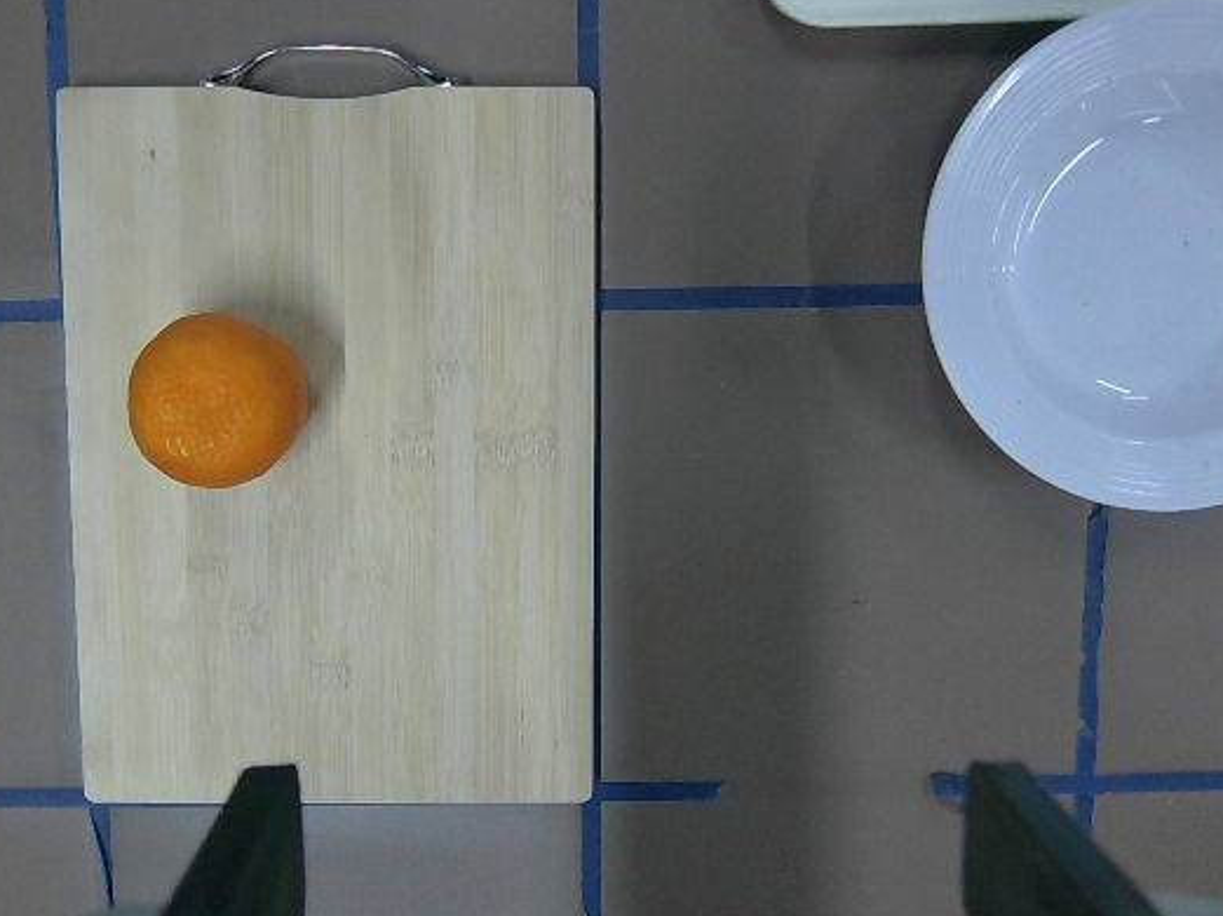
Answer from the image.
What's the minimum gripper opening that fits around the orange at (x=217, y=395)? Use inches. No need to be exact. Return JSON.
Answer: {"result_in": 3}
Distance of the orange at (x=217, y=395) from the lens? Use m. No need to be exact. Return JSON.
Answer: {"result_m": 0.43}
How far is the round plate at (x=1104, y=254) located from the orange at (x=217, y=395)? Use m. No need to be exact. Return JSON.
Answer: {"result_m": 0.40}
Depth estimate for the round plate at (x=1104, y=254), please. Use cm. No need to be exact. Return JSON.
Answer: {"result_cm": 50}
